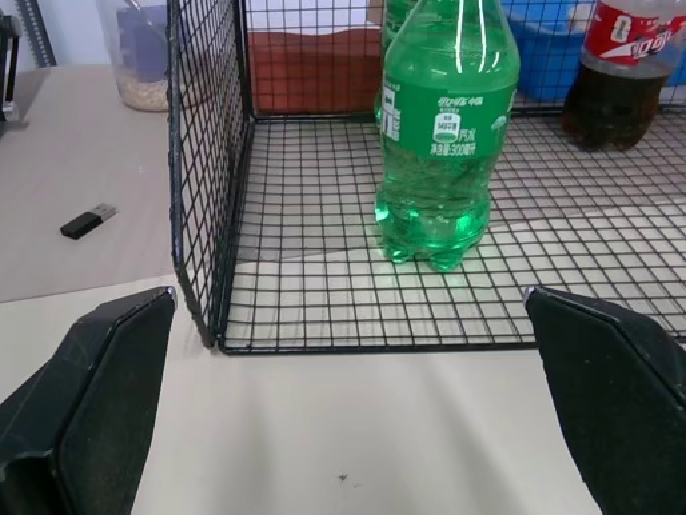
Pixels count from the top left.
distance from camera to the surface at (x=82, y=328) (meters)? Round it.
0.07
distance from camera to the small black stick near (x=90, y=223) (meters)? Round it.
0.33
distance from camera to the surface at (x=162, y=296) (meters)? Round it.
0.09
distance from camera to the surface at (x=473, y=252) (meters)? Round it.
0.31
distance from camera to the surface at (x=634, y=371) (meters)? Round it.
0.08
